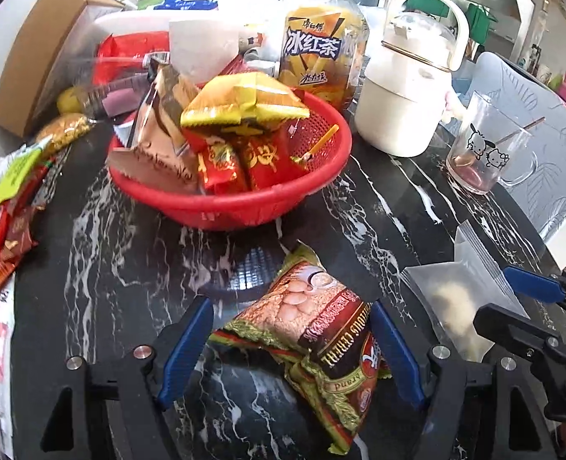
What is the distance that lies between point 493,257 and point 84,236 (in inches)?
14.63

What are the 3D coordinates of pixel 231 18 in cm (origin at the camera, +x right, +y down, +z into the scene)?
(-5.1, -20.3, 18.1)

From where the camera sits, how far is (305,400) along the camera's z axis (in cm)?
11.5

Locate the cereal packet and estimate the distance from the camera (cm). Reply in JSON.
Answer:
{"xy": [315, 343], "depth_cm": 9.7}

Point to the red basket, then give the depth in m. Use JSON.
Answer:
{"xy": [248, 209], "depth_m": 0.133}

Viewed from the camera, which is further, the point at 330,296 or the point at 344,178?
the point at 344,178

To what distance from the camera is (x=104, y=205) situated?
184 millimetres

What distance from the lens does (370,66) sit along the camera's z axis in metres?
0.218

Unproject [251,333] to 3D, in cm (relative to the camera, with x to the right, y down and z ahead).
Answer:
(-1.4, 4.7, 10.8)

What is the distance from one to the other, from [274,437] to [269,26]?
0.571m

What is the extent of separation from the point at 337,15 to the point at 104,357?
36.0cm

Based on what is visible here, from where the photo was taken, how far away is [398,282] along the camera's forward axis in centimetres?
16.6

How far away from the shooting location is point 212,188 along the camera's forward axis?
0.141m

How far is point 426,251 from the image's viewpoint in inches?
7.35

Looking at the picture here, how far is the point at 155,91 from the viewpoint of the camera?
0.131m

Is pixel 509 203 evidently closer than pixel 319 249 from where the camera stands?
No

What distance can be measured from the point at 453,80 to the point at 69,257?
2.068m

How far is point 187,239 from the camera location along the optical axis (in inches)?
6.79

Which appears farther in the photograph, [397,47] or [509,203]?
[509,203]
